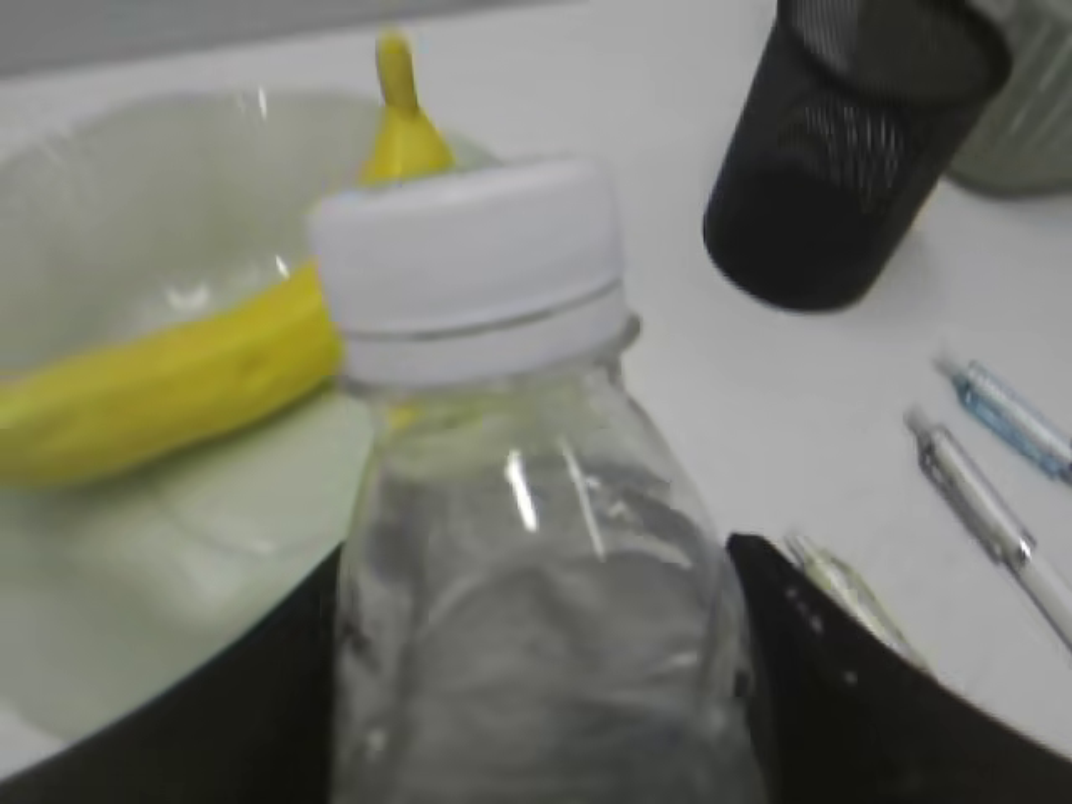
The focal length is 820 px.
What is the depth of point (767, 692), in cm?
9.6
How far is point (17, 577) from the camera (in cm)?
21.4
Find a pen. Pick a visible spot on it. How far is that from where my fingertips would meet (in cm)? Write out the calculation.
Where the fingertips would meet: pixel (551, 588), depth ≈ 12.0 cm
Pen: pixel (947, 464), depth ≈ 29.6 cm
Ahead = object depth - fingertip depth = 29.6 - 12.0 = 17.6 cm
Right of the fingertips ≈ 14.4 cm
Down from the fingertips ≈ 0.1 cm
Distance = √(ahead² + right² + down²) = √(17.6² + 14.4² + 0.1²) = 22.7 cm
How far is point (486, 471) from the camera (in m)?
0.10
